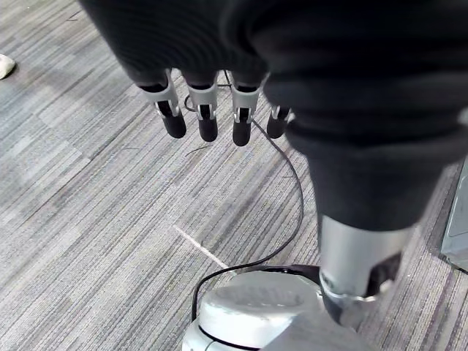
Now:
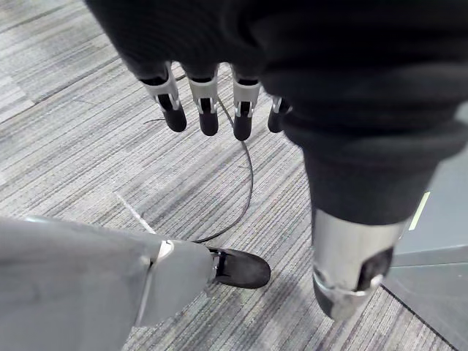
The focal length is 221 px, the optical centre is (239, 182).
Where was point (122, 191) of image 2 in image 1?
[180, 224]
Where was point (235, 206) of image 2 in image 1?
[289, 218]
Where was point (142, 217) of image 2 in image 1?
[202, 245]
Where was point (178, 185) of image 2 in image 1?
[228, 207]
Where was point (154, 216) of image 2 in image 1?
[213, 243]
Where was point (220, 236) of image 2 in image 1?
[281, 252]
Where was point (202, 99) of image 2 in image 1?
moved
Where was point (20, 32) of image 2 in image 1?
[65, 100]
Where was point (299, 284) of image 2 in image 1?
hidden
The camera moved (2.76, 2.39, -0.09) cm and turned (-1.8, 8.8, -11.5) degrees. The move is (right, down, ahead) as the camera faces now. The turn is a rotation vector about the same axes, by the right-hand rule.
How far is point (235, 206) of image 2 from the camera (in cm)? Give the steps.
In image 1: (289, 218)
Lens distortion: small
Without the rotation = (289, 218) rotated by (1.8, -8.8, 11.5) degrees = (247, 216)
Parallax in x = 247 - 235 = 12 px
Pixels from centre = 247 - 239 = 8 px
Depth = (focal length · move right - pixels from centre · move ahead) / parallax = (221 · 2.76 - 8 · (-0.09)) / 12 = (609.96 - (-0.72)) / 12 = 610.68 / 12 = 50.9 cm
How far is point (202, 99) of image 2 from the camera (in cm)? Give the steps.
In image 1: it moved, so can't triangulate
Depth ≈ 16.5 cm
